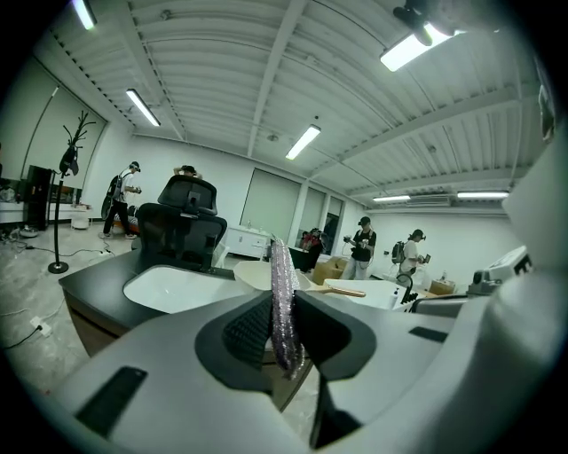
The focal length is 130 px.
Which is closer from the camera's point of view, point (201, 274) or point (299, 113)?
point (201, 274)

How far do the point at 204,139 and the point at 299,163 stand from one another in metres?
2.716

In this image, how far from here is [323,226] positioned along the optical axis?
14.376ft

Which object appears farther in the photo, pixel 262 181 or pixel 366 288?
pixel 262 181

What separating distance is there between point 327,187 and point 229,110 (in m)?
3.579

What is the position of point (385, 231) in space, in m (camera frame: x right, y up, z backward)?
(3.705, -0.194, -4.078)

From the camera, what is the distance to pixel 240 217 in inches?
142.11

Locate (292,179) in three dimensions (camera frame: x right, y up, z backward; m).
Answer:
(0.327, 1.469, -4.028)

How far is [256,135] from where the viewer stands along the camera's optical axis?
260.3 centimetres

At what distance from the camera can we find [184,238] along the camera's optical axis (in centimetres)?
66.1

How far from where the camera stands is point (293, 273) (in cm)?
11.6

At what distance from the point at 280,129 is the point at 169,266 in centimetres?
279.7

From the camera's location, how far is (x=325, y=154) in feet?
8.128

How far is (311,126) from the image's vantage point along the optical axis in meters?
1.670

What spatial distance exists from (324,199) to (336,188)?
1.858 ft

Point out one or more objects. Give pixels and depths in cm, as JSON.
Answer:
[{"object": "glittery pink scrubber", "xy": [280, 293], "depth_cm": 10.1}]

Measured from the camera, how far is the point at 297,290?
0.333 feet
